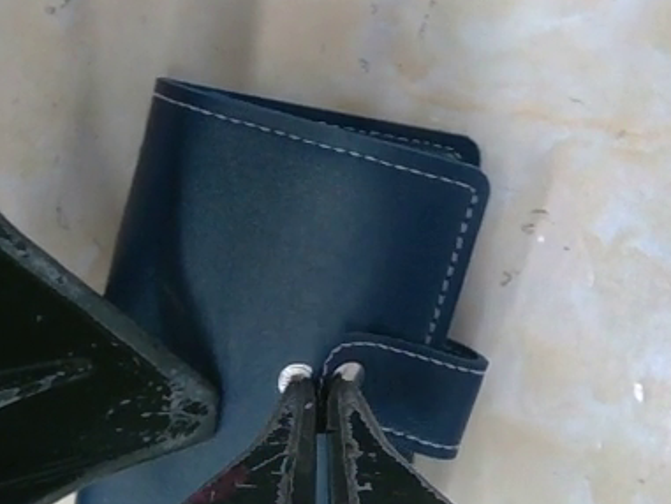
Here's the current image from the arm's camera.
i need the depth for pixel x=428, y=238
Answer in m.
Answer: Roughly 0.146 meters.
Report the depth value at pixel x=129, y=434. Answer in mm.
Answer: Roughly 145 millimeters.
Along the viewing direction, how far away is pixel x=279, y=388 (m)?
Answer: Roughly 0.155 meters.
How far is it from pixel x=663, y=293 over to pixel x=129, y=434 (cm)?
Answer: Roughly 11.1 centimeters.
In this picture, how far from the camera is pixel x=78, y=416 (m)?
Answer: Roughly 0.135 meters.
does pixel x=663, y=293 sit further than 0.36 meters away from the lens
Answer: No.
